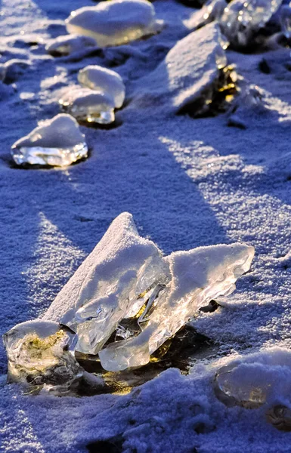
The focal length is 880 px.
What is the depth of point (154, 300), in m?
1.42
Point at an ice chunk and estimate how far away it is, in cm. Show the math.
Position in the image: (181, 300)
Edges: (106, 369), (243, 244)
Span in pixels = √((243 − 106)² + (369 − 244)²) = 185 px
Real span ≈ 30.0 cm
Distance from the camera = focal length × real span / span in pixels = 880 × 30.0 / 185 = 142.7 cm
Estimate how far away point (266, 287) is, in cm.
157.6
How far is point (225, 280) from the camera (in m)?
1.46
